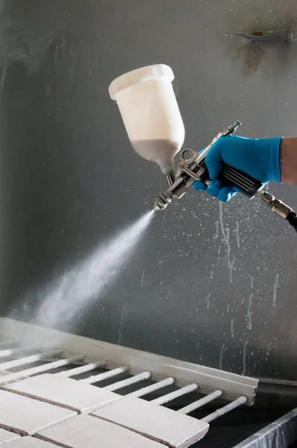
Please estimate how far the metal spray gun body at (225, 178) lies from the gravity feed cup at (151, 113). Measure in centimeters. Best guess: 15 cm.
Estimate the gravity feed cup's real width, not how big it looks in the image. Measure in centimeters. 9 cm wide.
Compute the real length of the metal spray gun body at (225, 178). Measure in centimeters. Roughly 20 cm at its longest.
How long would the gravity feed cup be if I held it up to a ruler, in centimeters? Around 18 cm long.
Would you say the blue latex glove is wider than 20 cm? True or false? False
